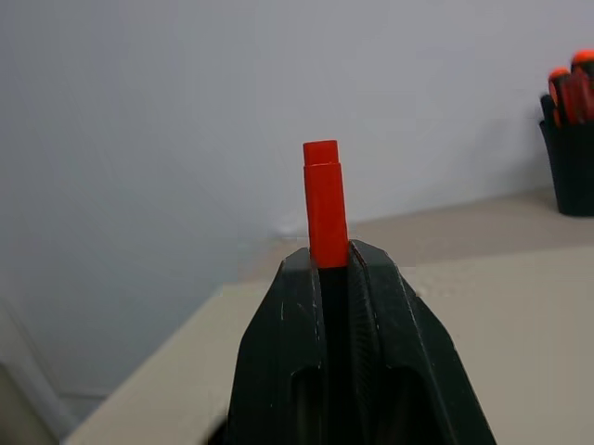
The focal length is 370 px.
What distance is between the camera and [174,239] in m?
0.811

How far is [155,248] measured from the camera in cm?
83.2

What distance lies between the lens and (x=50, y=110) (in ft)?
2.582

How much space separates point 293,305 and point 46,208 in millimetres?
1004

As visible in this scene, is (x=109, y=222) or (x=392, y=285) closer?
(x=392, y=285)

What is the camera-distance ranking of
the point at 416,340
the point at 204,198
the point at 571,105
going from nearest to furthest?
the point at 416,340 → the point at 571,105 → the point at 204,198

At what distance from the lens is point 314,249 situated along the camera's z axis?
0.093m

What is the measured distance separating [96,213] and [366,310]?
0.905 m

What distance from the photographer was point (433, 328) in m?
0.066

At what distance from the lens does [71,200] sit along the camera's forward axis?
0.846 m

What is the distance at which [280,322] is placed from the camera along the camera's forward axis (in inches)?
2.63

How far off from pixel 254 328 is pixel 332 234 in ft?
0.113

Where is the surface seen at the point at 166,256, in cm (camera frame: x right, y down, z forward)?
(-29.4, 6.9, 83.2)

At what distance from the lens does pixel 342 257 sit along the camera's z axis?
0.091m

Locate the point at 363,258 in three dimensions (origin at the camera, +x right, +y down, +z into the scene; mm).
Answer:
(15, 7, 81)

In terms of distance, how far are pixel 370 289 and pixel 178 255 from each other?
804mm

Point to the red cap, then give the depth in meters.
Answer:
(324,198), 0.094 meters

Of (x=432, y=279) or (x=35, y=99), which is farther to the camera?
(x=35, y=99)
